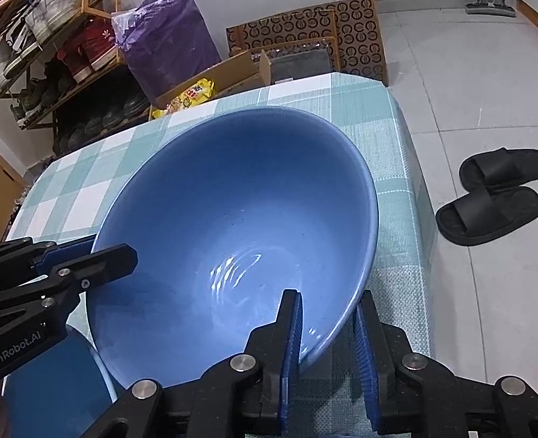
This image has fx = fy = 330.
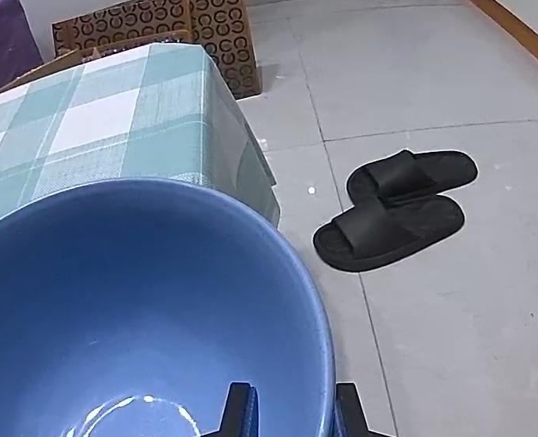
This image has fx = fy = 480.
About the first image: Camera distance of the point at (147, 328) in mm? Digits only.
177

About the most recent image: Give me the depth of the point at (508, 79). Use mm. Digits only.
1180

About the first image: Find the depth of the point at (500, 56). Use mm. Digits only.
913

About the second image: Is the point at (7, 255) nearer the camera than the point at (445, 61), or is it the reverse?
point at (7, 255)

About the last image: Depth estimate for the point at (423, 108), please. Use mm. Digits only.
1115

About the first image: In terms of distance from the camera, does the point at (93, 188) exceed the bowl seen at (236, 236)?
Yes.

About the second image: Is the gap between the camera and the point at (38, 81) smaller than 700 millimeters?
Yes.

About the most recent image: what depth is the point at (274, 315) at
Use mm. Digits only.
152

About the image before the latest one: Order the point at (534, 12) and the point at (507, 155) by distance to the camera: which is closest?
point at (507, 155)

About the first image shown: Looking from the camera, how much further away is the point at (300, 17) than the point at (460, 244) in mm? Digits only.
257

